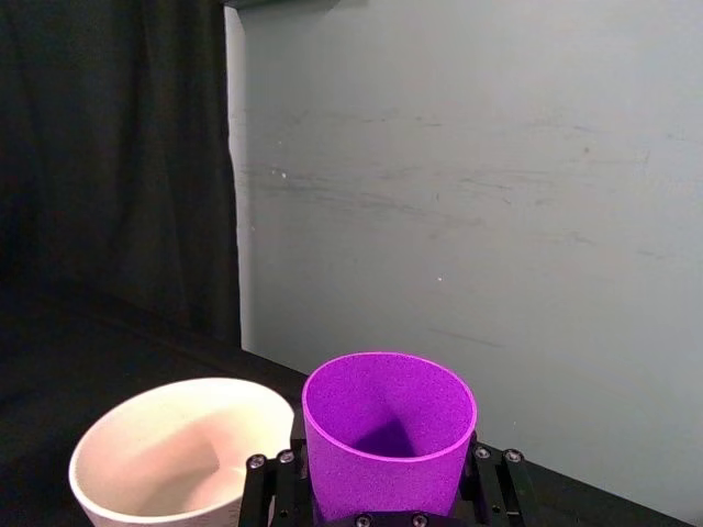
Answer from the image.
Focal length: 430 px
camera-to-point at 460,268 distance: 68.1 cm
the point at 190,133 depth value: 79.5 cm
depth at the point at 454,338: 71.8 cm
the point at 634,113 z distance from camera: 51.7 cm
